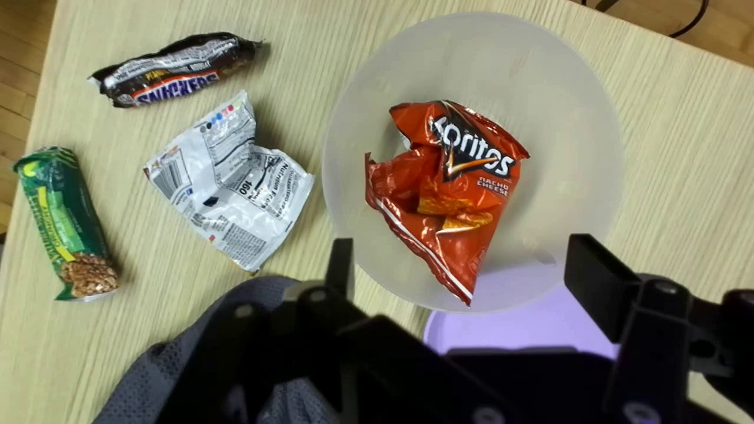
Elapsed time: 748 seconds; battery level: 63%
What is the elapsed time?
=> 748 seconds
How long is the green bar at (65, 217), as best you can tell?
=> approx. 136 mm
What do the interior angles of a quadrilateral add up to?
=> They add up to 360 degrees.
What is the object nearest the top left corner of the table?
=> It is a Snickers bar in a brown wrapper.
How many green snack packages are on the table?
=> There is one green snack package.
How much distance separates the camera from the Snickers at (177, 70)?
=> approx. 347 mm
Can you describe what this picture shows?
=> A robot gripper is above a light wooden table holding several packaged snacks, a dark cloth, a purple item and a pale round dish with a red bag on it.
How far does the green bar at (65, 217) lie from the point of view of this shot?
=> approx. 368 mm
